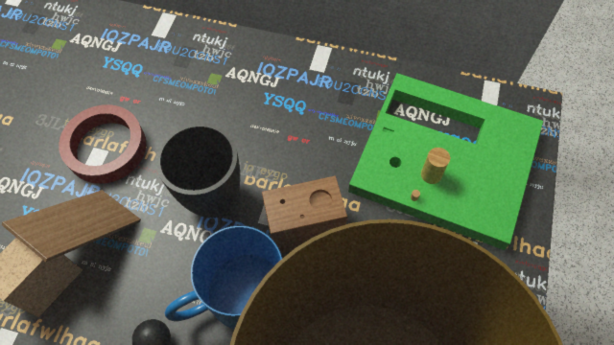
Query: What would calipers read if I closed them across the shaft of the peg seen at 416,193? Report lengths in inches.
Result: 0.4 inches.
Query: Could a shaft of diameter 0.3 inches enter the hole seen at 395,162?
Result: Yes.
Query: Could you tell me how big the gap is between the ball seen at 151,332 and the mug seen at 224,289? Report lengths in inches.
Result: 0.5 inches.
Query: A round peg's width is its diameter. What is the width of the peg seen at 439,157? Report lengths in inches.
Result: 1.0 inches.
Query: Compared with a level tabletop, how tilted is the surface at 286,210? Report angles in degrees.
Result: 0 deg.
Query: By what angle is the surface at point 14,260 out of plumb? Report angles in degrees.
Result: 90 deg.
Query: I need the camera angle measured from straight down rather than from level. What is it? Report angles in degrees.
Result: 27 deg.
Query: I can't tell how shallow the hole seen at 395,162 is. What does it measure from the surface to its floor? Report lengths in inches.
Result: 0.8 inches.
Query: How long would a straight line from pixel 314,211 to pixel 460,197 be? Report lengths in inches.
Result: 7.3 inches.
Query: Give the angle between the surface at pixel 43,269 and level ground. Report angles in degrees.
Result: 90 deg.
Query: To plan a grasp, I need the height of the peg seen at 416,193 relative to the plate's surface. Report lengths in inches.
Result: 0.5 inches.
